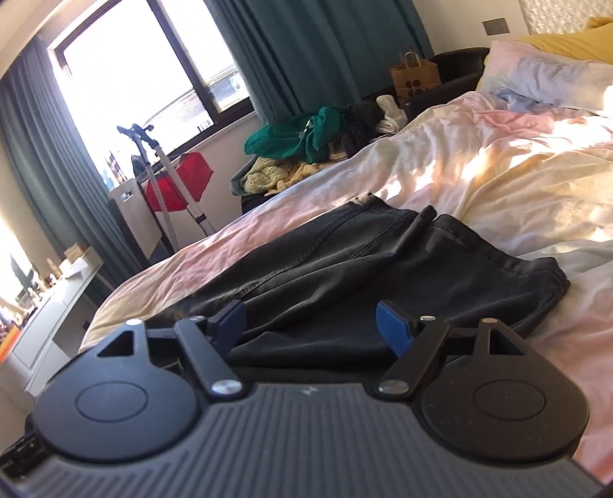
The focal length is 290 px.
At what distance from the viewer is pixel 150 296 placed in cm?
60.3

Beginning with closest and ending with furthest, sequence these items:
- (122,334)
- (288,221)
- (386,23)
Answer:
1. (122,334)
2. (288,221)
3. (386,23)

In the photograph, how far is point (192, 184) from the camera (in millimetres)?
1370

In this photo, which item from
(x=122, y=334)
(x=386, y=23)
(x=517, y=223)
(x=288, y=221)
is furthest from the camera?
(x=386, y=23)

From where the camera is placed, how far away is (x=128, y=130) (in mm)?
1064

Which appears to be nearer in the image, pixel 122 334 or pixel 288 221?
pixel 122 334

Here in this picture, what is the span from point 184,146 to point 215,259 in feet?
4.74

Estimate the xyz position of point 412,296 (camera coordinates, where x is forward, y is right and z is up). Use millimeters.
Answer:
(302, 113, -64)

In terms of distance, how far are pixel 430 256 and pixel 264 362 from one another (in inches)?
8.80

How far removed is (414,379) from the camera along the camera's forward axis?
59 mm

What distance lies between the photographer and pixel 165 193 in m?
1.32

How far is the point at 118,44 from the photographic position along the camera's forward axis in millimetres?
1346

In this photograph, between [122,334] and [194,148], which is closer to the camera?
[122,334]

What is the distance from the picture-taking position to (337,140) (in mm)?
1341

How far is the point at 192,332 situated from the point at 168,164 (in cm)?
127.2

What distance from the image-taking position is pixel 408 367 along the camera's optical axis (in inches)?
2.54

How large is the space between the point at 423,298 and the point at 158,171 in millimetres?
1410

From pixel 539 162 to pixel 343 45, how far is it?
5.159 ft

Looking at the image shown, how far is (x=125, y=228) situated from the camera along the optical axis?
1016 mm

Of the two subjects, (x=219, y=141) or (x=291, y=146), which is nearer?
(x=291, y=146)

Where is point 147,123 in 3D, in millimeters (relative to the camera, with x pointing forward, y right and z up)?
(1665, -1164, 816)

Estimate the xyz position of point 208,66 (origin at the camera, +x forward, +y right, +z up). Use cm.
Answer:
(157.3, -68.9, 114.9)

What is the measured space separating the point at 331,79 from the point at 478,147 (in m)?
1.34
